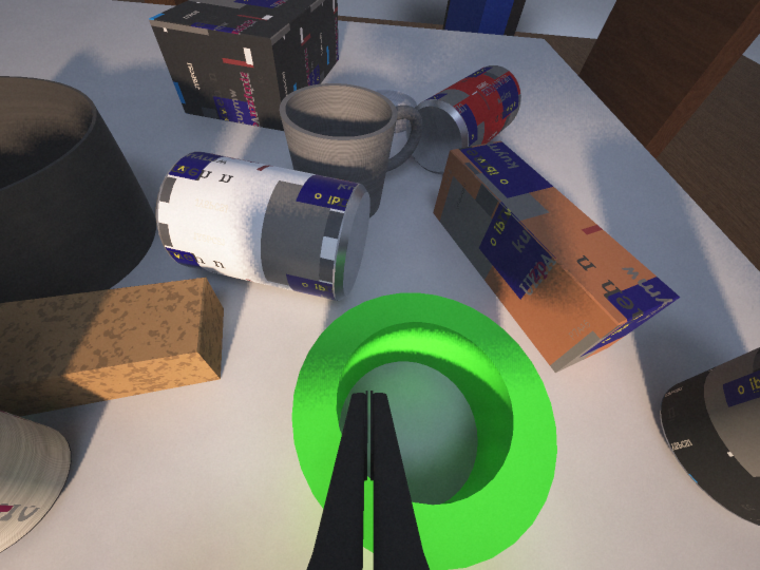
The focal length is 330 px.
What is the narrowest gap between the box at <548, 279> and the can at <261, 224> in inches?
About 2.8 inches.
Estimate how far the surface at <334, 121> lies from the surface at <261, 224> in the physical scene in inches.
About 5.6 inches.
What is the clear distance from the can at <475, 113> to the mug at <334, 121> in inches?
About 0.4 inches.
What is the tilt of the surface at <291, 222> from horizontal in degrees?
About 36 degrees.
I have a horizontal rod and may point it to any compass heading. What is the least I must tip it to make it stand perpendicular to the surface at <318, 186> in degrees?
About 85 degrees.
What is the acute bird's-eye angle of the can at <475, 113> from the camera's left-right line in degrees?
About 52 degrees.
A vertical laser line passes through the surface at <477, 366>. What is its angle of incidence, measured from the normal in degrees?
About 90 degrees.
